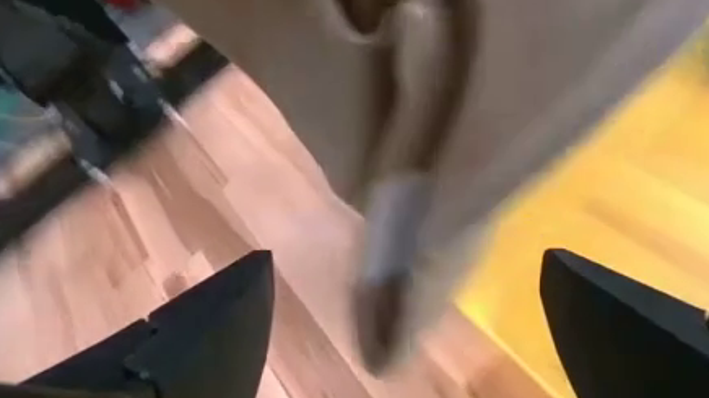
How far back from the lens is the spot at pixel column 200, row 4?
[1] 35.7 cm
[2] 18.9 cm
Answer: 2
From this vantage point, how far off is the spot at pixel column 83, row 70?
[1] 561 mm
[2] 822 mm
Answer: 1
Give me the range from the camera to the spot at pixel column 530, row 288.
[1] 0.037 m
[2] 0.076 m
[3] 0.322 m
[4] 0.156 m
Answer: 3
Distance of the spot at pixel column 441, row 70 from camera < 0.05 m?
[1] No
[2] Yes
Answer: 1
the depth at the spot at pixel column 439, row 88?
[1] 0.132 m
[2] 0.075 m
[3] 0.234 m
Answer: 1
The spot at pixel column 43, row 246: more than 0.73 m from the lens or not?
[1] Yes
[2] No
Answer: 2
